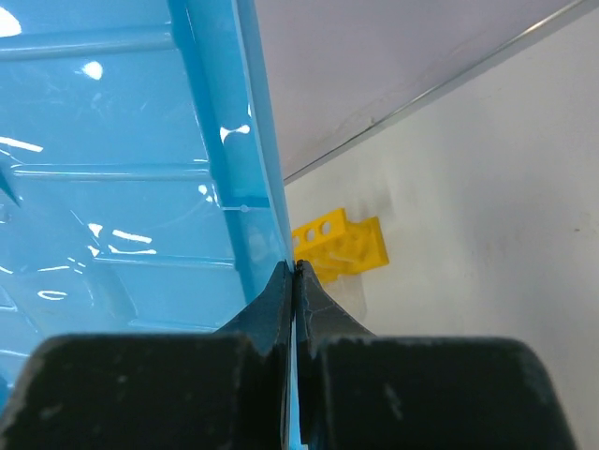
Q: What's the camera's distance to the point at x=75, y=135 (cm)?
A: About 12.8 centimetres.
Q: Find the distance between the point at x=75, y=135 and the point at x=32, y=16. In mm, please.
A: About 37 millimetres.
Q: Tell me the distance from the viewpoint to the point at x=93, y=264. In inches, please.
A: About 6.1 inches.
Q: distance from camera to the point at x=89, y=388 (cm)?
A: About 3.1 centimetres.
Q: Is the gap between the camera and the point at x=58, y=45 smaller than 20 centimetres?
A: Yes.
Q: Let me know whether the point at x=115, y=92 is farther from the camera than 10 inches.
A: No.
